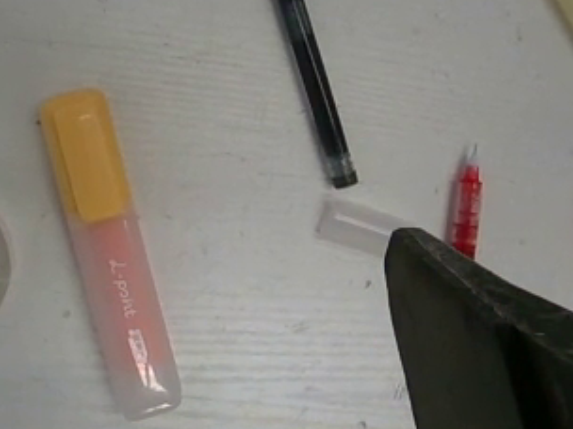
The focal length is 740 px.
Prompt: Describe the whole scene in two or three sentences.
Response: A highlighter with a yellow-orange cap lies on the left of a whitish, wood-grained surface, with a black pen near the top and a red-barrelled pen on the right. A pale, translucent rectangular object lies near the middle. A dark gripper finger reaches in from the lower right.

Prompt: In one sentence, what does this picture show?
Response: It shows a few pens and a highlighter scattered on a light surface, with part of a dark gripper in view.

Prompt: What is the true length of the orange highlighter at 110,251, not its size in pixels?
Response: I'd say 118 mm.

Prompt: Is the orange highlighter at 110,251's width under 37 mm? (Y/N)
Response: Y.

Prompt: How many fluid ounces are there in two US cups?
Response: There are 16 US fluid ounces in two US cups.

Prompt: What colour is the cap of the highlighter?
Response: Yellow-orange

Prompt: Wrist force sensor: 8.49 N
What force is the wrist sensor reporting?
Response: The wrist sensor is reporting 8.49 N.

